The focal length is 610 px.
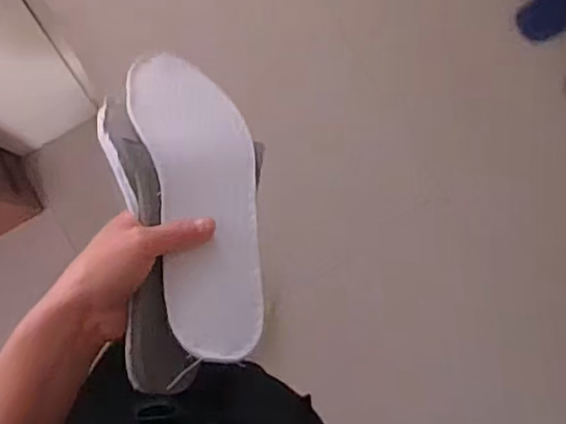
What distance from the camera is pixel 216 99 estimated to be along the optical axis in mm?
499

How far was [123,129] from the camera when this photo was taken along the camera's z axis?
0.455m

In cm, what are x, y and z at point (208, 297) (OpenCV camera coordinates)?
(-5.3, 5.4, 41.1)

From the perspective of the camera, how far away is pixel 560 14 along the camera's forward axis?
1578 mm

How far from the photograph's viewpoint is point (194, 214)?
432mm

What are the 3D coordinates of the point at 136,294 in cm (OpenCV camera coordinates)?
(-10.0, 5.4, 40.6)

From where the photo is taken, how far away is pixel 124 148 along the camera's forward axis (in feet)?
1.419

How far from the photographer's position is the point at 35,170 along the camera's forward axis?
1.339 meters

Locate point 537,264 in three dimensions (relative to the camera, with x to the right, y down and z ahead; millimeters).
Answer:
(696, 131, 1914)

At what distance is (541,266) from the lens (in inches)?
75.11

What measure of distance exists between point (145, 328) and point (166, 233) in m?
0.064

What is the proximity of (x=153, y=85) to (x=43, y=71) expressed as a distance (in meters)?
0.910

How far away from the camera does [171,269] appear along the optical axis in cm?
41.4

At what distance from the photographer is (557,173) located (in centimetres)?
177.9
